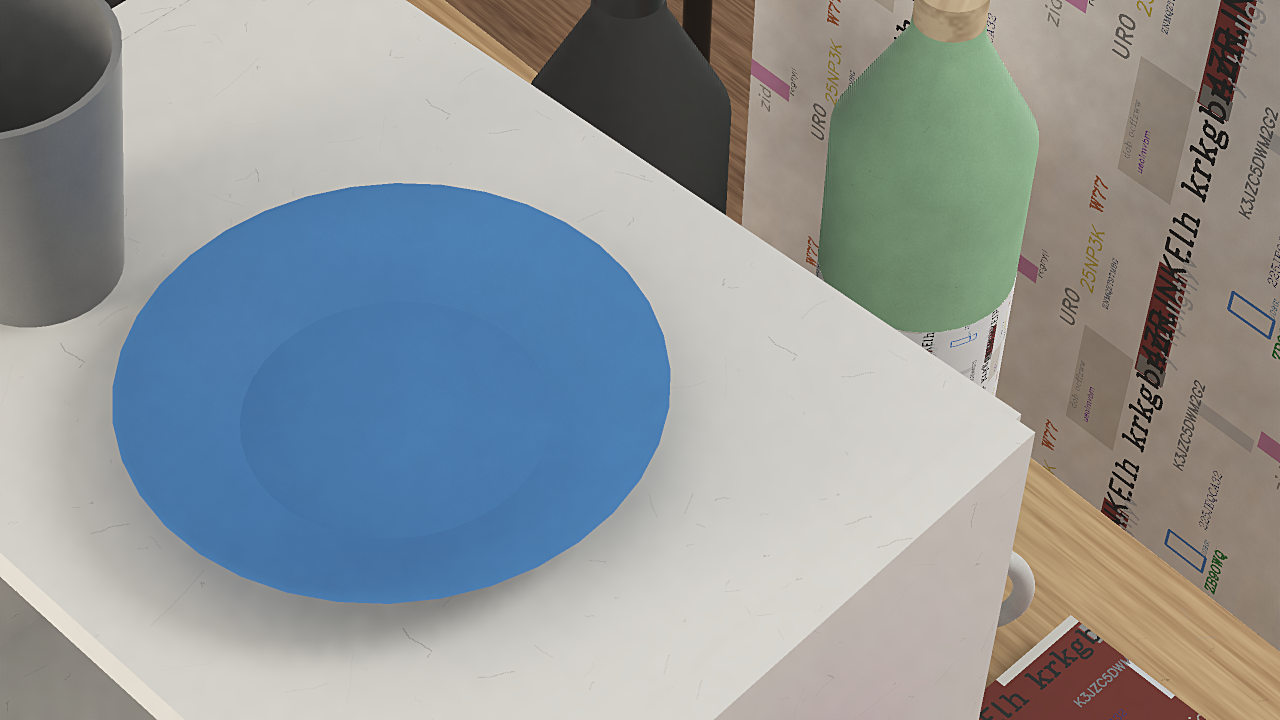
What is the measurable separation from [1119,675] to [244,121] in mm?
469

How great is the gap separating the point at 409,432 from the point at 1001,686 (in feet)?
1.28

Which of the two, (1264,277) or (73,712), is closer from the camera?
(73,712)

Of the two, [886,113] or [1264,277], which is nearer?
[886,113]

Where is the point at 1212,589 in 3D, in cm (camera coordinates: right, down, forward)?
(37.7, 15.1, 171.9)

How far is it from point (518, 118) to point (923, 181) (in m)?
0.18

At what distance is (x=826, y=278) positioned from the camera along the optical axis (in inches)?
44.92

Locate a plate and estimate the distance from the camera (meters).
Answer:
(391, 393), 0.896 meters

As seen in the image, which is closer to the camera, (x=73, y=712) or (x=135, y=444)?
(x=135, y=444)

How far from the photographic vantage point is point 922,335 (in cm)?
112.6

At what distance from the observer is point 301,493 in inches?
34.12

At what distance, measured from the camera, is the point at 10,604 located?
1.17 meters

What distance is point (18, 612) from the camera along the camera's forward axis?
1173mm

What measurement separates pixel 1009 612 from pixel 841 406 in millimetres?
306

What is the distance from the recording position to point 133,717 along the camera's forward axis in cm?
115.2

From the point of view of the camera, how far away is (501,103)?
39.35 inches

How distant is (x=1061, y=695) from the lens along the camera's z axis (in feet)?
3.82

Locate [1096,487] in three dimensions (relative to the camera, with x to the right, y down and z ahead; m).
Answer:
(0.308, 0.086, 1.761)
